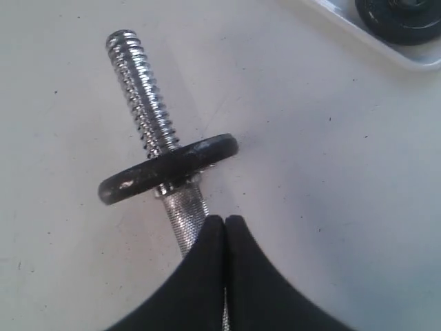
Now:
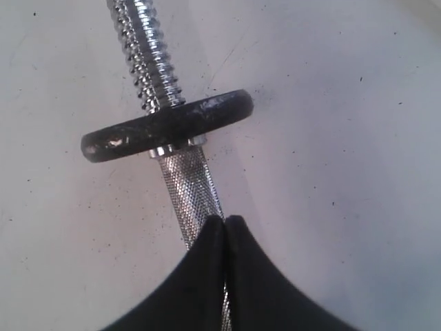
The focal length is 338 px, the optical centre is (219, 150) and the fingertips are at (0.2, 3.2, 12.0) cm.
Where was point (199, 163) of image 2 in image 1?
[197, 198]
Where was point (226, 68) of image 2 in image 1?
[216, 120]
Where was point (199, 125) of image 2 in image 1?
[194, 163]
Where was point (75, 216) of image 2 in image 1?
[90, 262]
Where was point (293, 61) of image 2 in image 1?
[270, 109]
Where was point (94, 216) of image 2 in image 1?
[107, 261]
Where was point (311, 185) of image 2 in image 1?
[297, 215]
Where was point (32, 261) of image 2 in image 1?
[51, 307]
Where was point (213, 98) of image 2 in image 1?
[204, 141]
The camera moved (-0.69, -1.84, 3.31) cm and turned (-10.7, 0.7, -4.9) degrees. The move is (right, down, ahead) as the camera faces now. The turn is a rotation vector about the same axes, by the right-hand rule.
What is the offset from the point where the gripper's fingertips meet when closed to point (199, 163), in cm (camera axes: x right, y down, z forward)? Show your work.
Match in image 1: (197, 198)
Lens distortion: small
Corrected for the turn = (197, 198) rotated by (10.7, -0.7, 4.9) degrees = (192, 132)
Parallax in y = 132 - 163 = -31 px
Pixels from centre = 132 - 150 = -18 px
Depth = (focal length × move down - pixels from centre × move ahead) / parallax = (338 × (-1.84) - (-18) × 3.31) / (-31) = (-621.92 - (-59.58)) / (-31) = -562.34 / (-31) = 18.1 cm
Right of the camera = (x - centre x) × depth / focal length = (199 - 219) × 18.1 / 338 = -1.1 cm
Down from the camera = (y - centre y) × depth / focal length = (163 - 150) × 18.1 / 338 = 0.7 cm
From the fingertips = (right, down, depth) - fingertips = (-1.1, 0.7, 18.1) - (0.2, 3.2, 12.0) = (-1.3, -2.5, 6.1) cm
Between the fingers? no
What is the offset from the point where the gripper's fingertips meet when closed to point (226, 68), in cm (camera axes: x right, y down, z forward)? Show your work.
Match in image 1: (216, 120)
Lens distortion: small
Corrected for the turn = (216, 120) rotated by (10.7, -0.7, 4.9) degrees = (217, 54)
Parallax in y = 54 - 68 = -14 px
Pixels from centre = 54 - 150 = -96 px
Depth = (focal length × move down - pixels from centre × move ahead) / parallax = (338 × (-1.84) - (-96) × 3.31) / (-14) = (-621.92 - (-317.76)) / (-14) = -304.16 / (-14) = 21.7 cm
Right of the camera = (x - centre x) × depth / focal length = (226 - 219) × 21.7 / 338 = 0.4 cm
Down from the camera = (y - centre y) × depth / focal length = (68 - 150) × 21.7 / 338 = -5.3 cm
From the fingertips = (right, down, depth) - fingertips = (0.4, -5.3, 21.7) - (0.2, 3.2, 12.0) = (0.2, -8.5, 9.7) cm
Between the fingers? no
